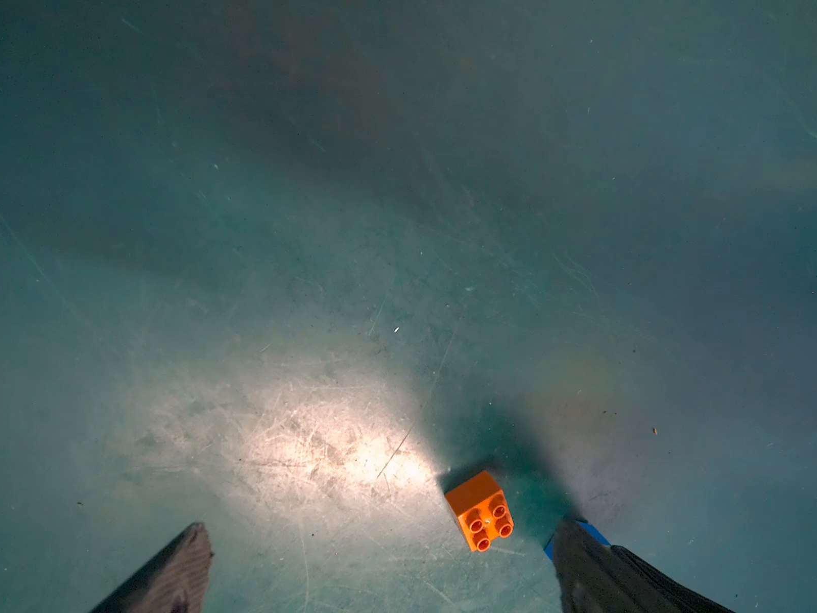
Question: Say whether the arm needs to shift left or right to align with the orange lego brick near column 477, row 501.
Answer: From what I can see, right.

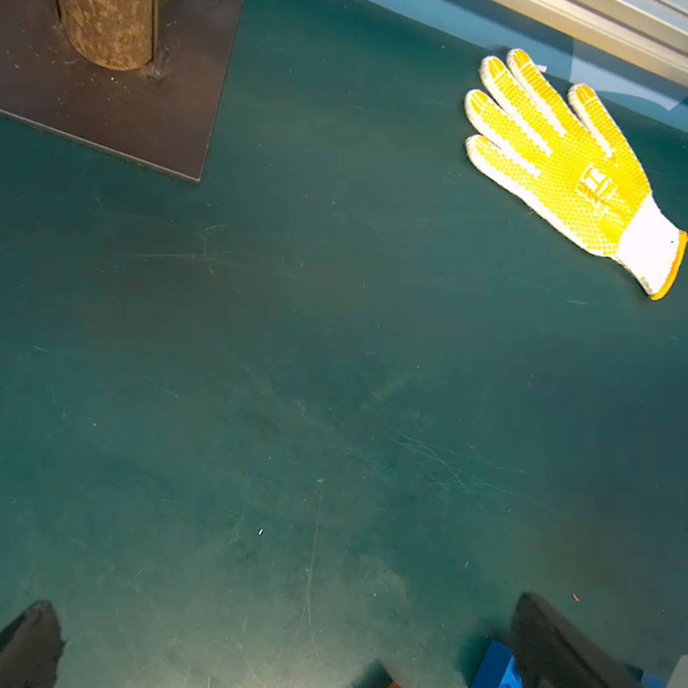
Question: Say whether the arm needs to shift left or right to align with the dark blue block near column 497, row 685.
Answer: From what I can see, right.

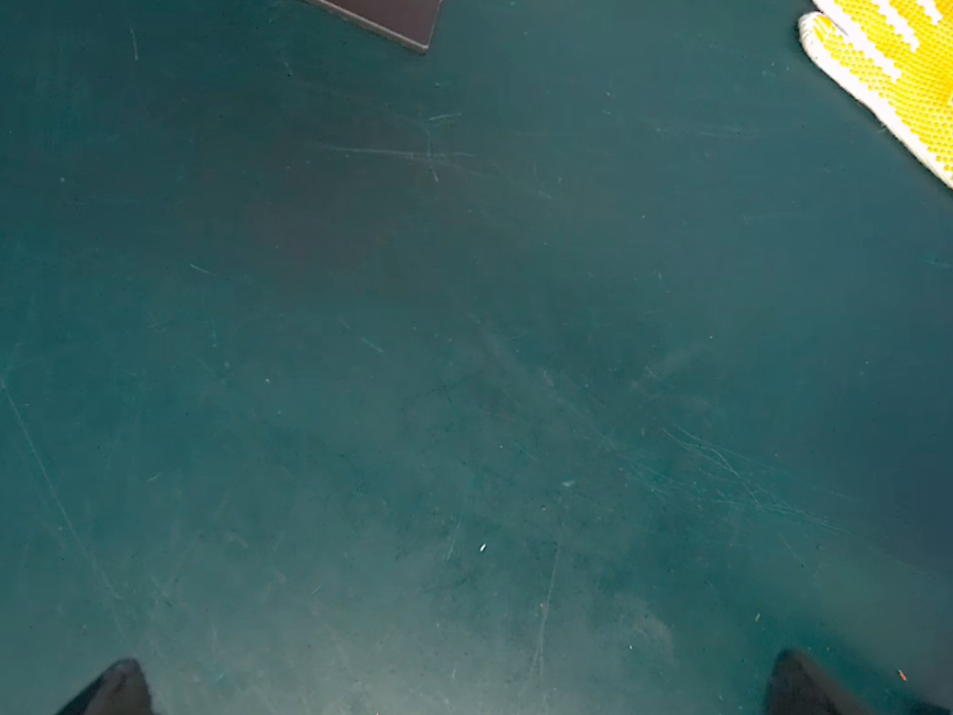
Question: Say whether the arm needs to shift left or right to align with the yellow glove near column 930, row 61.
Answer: From what I can see, right.

